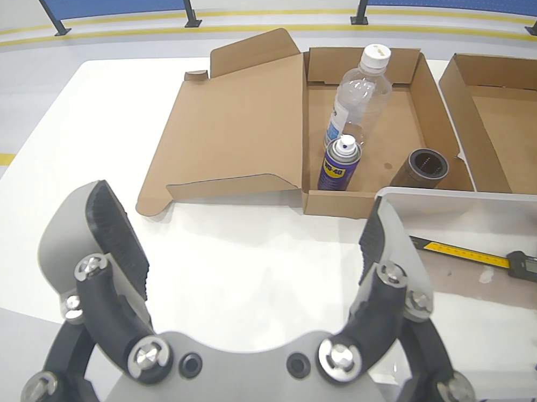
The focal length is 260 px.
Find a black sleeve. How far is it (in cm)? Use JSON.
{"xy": [424, 168], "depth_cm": 34.9}
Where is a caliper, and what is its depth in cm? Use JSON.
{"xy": [486, 256], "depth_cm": 31.9}
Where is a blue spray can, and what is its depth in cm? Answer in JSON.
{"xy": [339, 166], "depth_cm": 32.8}
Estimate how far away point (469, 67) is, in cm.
45.9
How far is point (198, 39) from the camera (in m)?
2.166
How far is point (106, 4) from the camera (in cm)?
233.5
